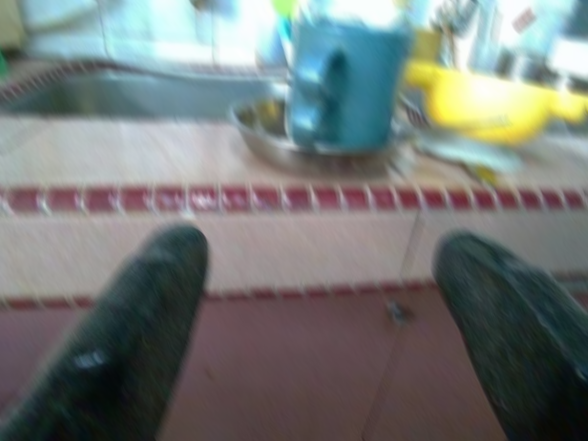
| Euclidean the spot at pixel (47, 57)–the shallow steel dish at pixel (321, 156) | 59.6 cm |
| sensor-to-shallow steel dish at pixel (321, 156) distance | 23.8 cm |
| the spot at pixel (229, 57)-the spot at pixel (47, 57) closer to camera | the spot at pixel (47, 57) |
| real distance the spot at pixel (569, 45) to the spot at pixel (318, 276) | 76.5 cm |
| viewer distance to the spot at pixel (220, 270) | 25.4 cm |
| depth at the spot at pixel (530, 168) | 32.6 cm |
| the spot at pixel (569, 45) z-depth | 70.5 cm |
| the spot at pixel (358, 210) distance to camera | 24.9 cm |
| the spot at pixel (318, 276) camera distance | 27.3 cm |
